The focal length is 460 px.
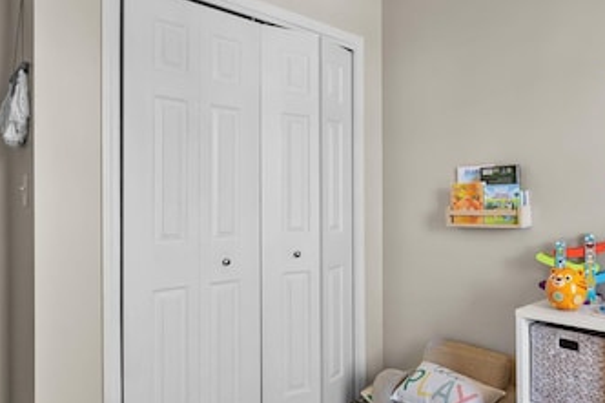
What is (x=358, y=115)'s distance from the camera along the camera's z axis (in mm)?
2641

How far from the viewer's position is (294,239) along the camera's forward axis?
2391mm

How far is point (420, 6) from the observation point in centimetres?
251

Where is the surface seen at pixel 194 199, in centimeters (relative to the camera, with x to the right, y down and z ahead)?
(-44, 0, 213)

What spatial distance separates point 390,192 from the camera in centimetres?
269

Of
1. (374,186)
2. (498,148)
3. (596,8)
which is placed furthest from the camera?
(374,186)

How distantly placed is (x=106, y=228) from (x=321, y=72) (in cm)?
128

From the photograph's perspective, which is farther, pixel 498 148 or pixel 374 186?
pixel 374 186

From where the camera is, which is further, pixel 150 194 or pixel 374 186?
pixel 374 186

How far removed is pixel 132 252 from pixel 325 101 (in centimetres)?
119

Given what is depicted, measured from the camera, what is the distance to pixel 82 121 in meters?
1.91

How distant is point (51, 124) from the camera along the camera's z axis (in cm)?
186

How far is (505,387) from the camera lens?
1992 mm

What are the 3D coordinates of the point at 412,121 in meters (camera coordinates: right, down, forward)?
(0.64, -0.45, 2.55)

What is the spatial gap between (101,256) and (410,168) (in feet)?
5.09

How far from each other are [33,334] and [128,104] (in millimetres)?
901

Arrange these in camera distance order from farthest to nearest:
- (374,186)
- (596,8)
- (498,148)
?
(374,186) → (498,148) → (596,8)

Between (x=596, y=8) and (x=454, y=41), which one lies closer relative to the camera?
(x=596, y=8)

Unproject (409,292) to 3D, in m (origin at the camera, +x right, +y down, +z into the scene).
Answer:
(0.63, 0.52, 2.57)

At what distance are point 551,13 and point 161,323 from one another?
2.14 meters

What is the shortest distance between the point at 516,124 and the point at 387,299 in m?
1.27

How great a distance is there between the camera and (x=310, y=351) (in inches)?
96.1

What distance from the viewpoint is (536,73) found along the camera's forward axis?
194 centimetres
